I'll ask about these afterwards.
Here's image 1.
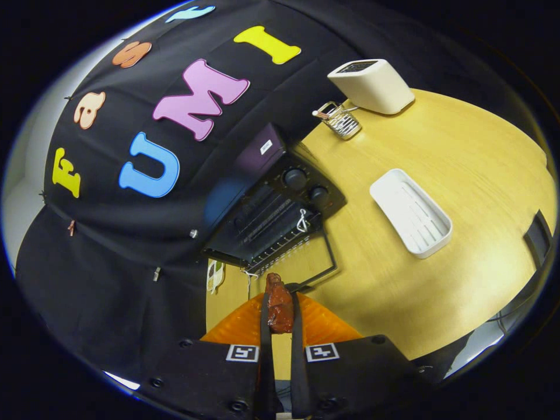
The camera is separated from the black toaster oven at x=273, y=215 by 50 cm.
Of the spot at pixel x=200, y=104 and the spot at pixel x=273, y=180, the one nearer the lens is the spot at pixel x=273, y=180.
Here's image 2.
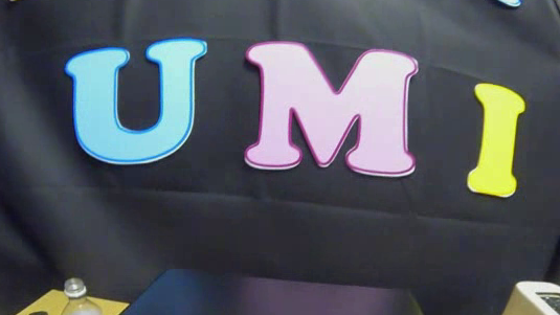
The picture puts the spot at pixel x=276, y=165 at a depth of 72 cm.
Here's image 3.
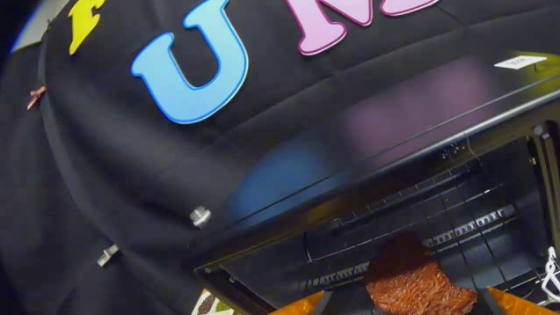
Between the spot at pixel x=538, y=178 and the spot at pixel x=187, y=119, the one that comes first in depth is the spot at pixel x=538, y=178.
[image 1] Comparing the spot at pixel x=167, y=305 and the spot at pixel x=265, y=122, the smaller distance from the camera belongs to the spot at pixel x=265, y=122.
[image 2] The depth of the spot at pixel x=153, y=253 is 70 cm.
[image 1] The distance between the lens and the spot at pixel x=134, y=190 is 78 cm.
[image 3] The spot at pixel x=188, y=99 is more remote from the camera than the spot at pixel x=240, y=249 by 56 cm.
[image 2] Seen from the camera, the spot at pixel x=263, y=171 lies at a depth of 72 cm.
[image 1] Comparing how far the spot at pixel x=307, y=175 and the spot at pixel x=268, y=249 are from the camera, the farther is the spot at pixel x=268, y=249.
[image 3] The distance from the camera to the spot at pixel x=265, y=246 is 17 cm.
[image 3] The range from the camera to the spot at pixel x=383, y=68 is 60 cm.
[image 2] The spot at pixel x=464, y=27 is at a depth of 74 cm.
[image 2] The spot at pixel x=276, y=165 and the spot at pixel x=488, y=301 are 70 cm apart.
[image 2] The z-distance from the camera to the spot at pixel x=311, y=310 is 32 cm.
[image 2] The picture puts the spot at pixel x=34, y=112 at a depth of 68 cm.
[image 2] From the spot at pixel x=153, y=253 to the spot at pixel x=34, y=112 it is 50 cm.
